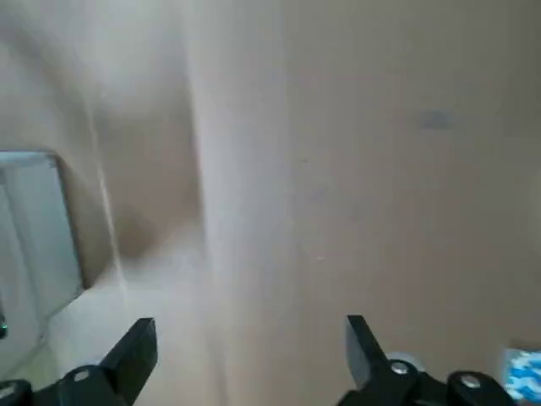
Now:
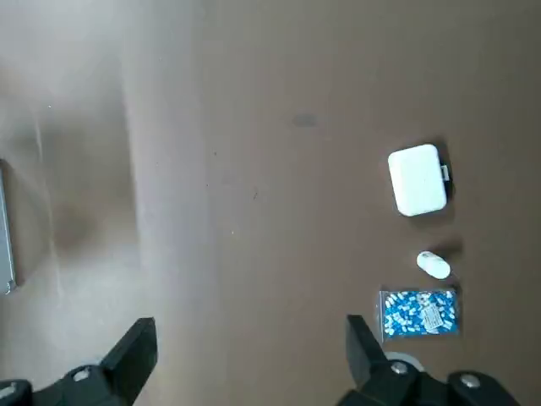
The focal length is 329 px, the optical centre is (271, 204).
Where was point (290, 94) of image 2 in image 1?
[415, 79]
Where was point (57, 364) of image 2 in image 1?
hidden
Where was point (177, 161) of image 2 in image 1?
[254, 166]
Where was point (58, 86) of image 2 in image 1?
[110, 67]
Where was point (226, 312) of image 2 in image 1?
[304, 341]
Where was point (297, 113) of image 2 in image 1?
[422, 108]
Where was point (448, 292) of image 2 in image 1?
out of view
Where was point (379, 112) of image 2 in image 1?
out of view
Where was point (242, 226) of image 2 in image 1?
[331, 249]
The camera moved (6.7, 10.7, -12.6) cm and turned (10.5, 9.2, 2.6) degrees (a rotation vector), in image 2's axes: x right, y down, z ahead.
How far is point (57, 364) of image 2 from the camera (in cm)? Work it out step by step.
Same point in image 1: hidden, so can't triangulate
Estimated depth ≈ 61.5 cm
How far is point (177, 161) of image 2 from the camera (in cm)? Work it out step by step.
Same point in image 1: (254, 166)
Lens distortion: small
With the camera's turn undone = (254, 166) rotated by (-10.5, -9.2, -2.6) degrees = (200, 228)
Shift in y = 228 - 161 = 67 px
Pixels from centre = 228 - 204 = 24 px
Depth = (focal length * move down - pixels from centre * move ahead) / shift = (329 * 10.7 - 24 * (-12.6)) / 67 = (3520.3 - (-302.4)) / 67 = 3822.7 / 67 = 57.1 cm
